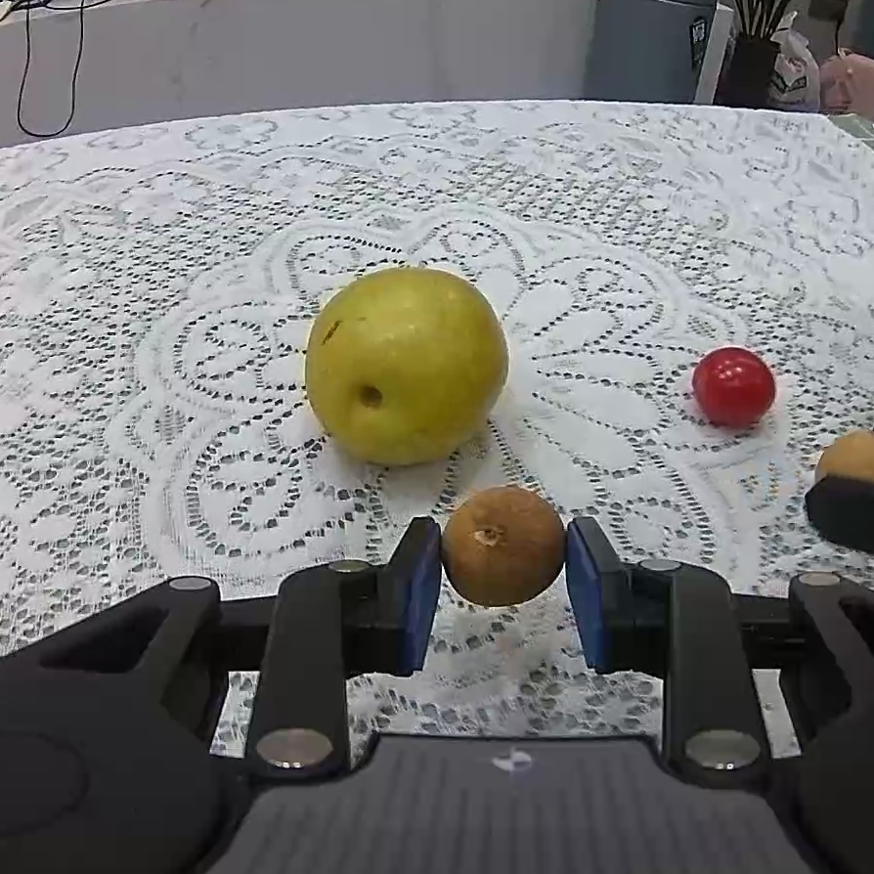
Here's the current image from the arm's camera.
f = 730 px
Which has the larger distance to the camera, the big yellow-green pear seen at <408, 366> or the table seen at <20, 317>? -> table
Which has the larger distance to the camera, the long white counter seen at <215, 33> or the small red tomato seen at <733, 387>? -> long white counter
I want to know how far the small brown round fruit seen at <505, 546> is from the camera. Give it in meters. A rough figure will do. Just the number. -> 0.14
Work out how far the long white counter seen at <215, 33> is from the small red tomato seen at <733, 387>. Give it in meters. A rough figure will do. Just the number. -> 1.36
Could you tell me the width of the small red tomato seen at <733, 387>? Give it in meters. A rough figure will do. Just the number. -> 0.03
